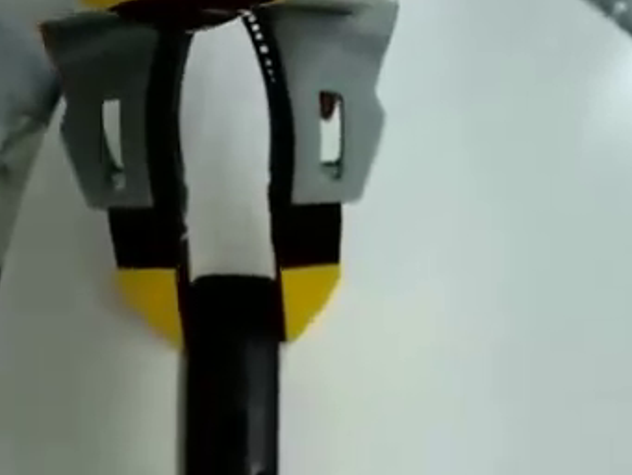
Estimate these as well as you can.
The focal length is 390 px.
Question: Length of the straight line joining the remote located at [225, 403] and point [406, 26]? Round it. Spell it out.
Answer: Thirty-one centimetres

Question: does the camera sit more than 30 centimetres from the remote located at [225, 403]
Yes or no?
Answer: No

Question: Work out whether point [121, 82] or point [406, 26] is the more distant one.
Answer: Point [406, 26]

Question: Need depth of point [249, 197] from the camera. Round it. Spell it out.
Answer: Nineteen centimetres

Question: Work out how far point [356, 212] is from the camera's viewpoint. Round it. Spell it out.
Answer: Twenty centimetres

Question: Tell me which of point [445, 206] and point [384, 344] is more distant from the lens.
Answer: Point [445, 206]

